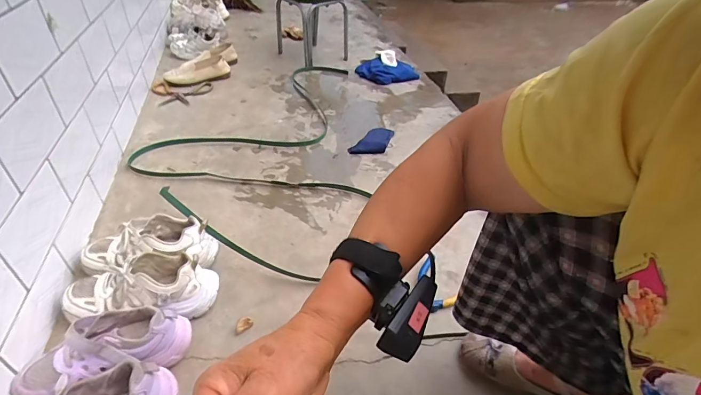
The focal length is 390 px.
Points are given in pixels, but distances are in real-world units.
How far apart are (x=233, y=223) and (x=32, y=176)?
34.5 centimetres

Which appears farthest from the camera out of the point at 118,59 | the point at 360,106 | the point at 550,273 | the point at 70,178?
the point at 360,106

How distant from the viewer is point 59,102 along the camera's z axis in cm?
71.7

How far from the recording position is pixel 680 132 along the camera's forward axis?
0.19 metres

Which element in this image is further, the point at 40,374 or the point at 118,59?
the point at 118,59

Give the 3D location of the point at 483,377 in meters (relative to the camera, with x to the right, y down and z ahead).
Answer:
(0.197, 0.268, 0.583)

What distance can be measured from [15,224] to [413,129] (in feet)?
3.11

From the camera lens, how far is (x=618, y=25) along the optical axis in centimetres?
23.3

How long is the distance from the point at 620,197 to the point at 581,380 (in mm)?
354

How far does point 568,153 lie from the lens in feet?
0.82

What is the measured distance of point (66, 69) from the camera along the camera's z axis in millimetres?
755

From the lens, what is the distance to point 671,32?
0.19m

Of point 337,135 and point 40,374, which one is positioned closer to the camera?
point 40,374

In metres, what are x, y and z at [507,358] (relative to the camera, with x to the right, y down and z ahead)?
(0.231, 0.237, 0.575)

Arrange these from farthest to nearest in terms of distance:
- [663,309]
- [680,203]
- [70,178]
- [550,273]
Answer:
[70,178] > [550,273] > [663,309] > [680,203]

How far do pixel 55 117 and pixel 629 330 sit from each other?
2.880 feet

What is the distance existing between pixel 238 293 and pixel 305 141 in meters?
0.53

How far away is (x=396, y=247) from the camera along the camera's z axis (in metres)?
0.33

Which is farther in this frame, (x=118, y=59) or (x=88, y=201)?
(x=118, y=59)

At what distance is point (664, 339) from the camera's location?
245 mm

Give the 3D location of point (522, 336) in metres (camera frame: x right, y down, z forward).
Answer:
(0.227, 0.183, 0.519)

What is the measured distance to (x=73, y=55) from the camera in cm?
78.6

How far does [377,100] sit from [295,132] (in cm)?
35.0
